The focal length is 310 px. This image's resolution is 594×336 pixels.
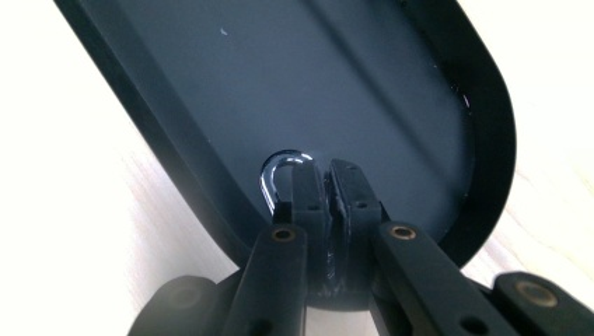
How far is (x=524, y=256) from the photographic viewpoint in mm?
172

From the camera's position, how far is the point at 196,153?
0.165 metres

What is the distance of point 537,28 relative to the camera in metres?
0.174

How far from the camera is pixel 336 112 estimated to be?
0.169 m

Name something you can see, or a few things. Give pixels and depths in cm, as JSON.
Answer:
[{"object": "black oval tray", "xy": [491, 119], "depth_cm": 15.7}]

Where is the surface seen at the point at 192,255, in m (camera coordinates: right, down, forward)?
(-0.055, 0.047, 0.162)

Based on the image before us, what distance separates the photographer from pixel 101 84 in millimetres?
163

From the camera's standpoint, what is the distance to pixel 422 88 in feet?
0.560

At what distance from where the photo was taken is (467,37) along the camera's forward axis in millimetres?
150

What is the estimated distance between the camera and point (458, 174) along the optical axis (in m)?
0.170

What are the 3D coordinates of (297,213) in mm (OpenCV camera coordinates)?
(0, 12, 80)

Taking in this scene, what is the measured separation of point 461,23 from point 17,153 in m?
0.237

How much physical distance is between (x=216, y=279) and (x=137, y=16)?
150 mm

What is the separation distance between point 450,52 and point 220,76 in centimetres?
12.5

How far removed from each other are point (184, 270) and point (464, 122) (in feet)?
0.572
